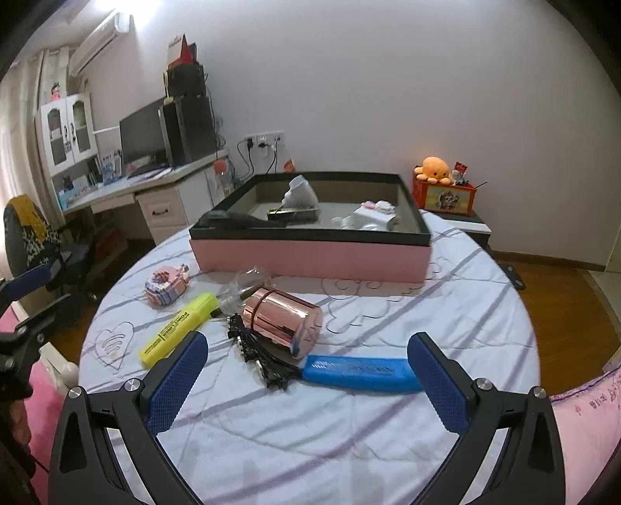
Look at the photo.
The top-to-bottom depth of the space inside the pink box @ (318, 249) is 5cm.
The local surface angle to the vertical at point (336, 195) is 23°.
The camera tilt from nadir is 57°.
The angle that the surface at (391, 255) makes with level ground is 88°.
